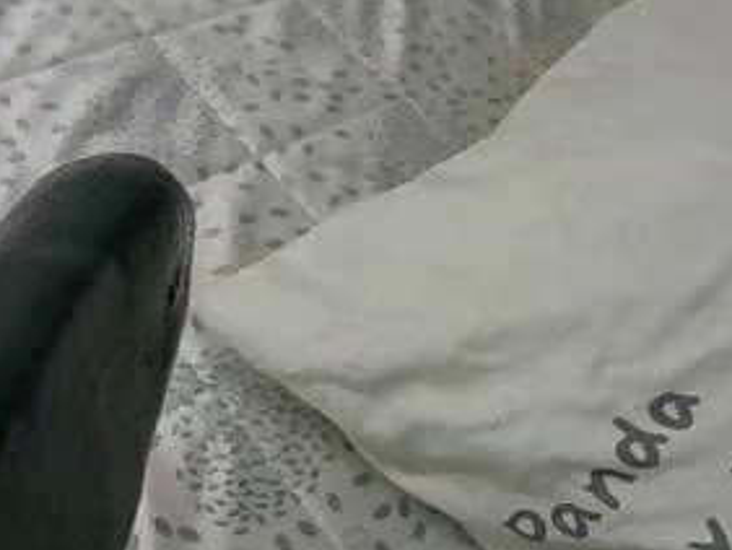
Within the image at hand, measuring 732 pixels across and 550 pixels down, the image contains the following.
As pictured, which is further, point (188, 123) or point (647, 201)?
point (188, 123)

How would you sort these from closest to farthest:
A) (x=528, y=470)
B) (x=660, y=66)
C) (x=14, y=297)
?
(x=14, y=297) < (x=528, y=470) < (x=660, y=66)

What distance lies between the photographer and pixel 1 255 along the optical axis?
0.270 feet

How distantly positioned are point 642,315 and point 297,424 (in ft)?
0.543

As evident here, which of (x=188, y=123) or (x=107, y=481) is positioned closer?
(x=107, y=481)

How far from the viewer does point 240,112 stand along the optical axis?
1.900ft

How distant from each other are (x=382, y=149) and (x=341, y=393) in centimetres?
20.0

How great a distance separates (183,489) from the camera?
0.454 m

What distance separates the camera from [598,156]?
433 mm

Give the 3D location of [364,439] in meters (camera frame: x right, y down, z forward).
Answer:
(0.001, 0.066, 0.434)

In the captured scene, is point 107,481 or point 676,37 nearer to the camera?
point 107,481

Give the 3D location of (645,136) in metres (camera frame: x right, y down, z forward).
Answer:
(0.119, -0.058, 0.435)

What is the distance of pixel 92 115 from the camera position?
21.88 inches

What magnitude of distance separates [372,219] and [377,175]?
4.94 inches

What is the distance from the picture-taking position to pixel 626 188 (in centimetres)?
41.9

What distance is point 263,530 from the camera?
450 millimetres

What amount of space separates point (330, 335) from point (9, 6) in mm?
300

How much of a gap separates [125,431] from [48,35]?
0.534m

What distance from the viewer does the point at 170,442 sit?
1.522ft

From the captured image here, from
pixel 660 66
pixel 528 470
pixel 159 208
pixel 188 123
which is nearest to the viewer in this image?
pixel 159 208

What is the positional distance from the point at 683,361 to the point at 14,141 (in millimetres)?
342

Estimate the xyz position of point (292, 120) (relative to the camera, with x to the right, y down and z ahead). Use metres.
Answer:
(-0.039, -0.085, 0.583)

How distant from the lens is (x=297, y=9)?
639mm
